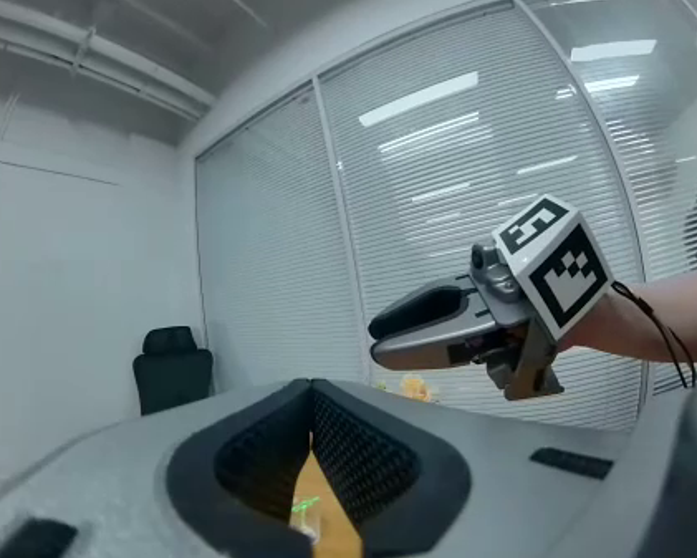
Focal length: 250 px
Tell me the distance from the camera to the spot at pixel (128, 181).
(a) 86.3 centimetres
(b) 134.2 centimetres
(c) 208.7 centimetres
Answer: b
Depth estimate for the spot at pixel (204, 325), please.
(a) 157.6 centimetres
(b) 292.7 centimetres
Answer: a
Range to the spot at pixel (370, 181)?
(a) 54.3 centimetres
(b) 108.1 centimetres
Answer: b
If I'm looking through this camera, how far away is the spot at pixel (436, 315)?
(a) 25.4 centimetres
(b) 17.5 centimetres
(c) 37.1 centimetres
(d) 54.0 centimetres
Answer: a
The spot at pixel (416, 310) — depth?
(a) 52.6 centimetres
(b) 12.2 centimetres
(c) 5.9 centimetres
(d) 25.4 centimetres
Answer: d
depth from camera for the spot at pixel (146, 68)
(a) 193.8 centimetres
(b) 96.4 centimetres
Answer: b
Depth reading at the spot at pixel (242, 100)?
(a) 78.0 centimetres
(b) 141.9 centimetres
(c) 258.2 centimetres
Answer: b
